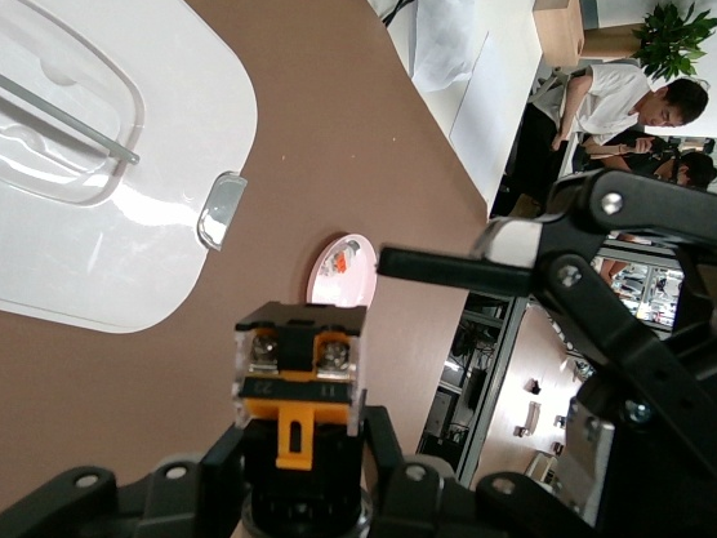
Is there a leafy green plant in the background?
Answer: Yes, there is a leafy green plant in the background.
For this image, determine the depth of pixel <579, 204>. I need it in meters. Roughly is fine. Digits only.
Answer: 0.13
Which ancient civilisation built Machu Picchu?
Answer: The Inca
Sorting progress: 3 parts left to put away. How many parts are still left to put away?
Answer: 3 parts
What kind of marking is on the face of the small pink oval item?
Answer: A small orange and grey design
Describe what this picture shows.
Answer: A black mechanical gripper with a black and orange part between its arms is over a brown table that holds a white plastic lid-like object and a small pink oval item, with people sitting in the background.
